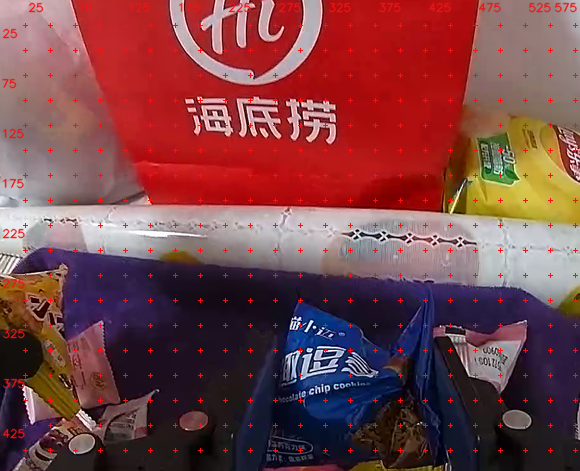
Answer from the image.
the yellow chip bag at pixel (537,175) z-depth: 22.2 cm
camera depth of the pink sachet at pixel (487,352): 13.9 cm
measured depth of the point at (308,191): 24.5 cm
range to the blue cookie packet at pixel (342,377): 9.8 cm
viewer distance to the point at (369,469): 11.4 cm
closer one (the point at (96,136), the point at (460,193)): The point at (460,193)
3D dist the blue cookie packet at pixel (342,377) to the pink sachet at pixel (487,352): 7.8 cm
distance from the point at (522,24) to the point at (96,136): 34.9 cm
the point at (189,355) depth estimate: 21.3 cm
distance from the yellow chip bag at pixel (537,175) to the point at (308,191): 15.7 cm
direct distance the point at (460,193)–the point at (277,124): 12.1 cm
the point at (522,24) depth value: 23.0 cm
